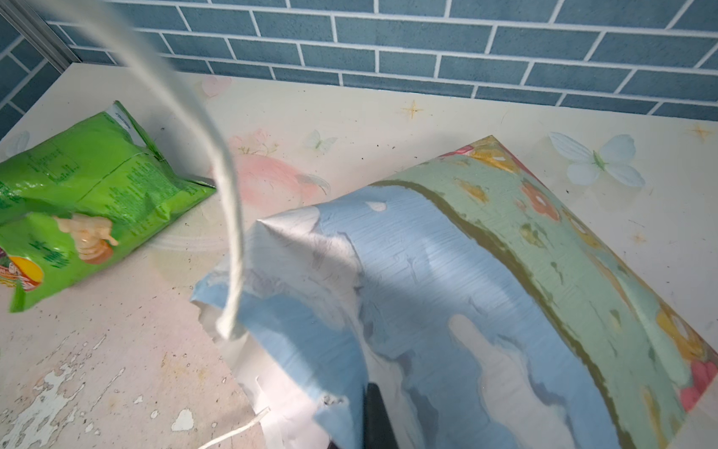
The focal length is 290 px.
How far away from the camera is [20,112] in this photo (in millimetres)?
525

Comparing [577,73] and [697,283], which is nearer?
[697,283]

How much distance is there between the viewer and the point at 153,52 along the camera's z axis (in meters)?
0.526

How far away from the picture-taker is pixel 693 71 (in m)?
0.372

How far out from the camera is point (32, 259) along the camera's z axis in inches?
10.32

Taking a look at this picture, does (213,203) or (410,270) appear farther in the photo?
(213,203)

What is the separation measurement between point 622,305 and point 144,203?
1.364 feet

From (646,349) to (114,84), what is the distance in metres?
0.760

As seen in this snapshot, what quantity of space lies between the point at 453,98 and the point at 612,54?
0.194 m

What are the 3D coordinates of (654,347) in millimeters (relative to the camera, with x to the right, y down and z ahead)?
(163, 64, 156)

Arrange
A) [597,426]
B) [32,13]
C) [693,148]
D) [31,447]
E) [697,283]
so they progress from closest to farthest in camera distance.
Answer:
[597,426]
[31,447]
[697,283]
[693,148]
[32,13]

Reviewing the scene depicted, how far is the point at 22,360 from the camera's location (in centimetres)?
30.7

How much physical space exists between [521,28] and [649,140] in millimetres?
222

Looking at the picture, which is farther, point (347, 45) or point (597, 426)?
point (347, 45)

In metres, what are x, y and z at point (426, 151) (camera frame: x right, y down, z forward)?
(0.095, -0.095, 0.406)

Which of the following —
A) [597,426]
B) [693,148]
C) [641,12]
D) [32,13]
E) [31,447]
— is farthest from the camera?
[32,13]

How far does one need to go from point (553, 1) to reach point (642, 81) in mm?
175

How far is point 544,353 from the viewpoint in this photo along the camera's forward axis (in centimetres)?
12.4

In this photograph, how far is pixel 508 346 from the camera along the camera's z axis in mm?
123

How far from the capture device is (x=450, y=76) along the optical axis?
0.444 m

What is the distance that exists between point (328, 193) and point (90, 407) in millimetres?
328

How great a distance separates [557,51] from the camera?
1.269ft

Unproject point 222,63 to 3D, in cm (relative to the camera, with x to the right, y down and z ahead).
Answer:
(-24.1, -26.3, 51.6)
